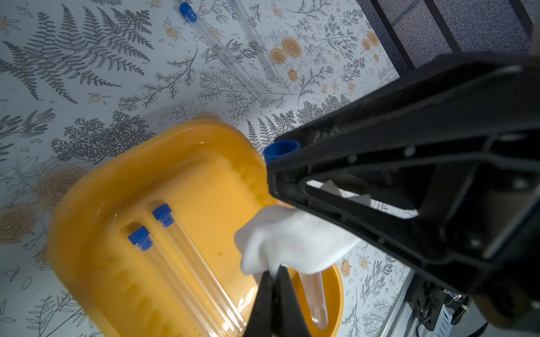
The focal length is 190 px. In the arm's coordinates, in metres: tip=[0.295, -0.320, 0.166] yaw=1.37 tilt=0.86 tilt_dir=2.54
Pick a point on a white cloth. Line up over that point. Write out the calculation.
White cloth: at (292, 236)
Going straight down, the gripper lands at: (222, 250)
Error right in the picture ≈ 0.006 m
Error up in the picture ≈ 0.017 m
Picture right, in the arm's axes = (cos(yaw), sin(yaw)) = (cos(1.37), sin(1.37)) = (0.199, 0.980)
Picture up, in the arm's axes = (-sin(yaw), cos(yaw)) = (-0.980, 0.199)
Move = error right · picture right + error up · picture up = 0.006 · (0.199, 0.980) + 0.017 · (-0.980, 0.199) = (-0.015, 0.009) m
New position = tip + move = (0.295, -0.320) + (-0.015, 0.009) = (0.280, -0.311) m
Length of the move = √((-0.015)² + 0.009²) = 0.017 m
Lined up before the move (within 0.02 m)? 0.017 < 0.02, so yes
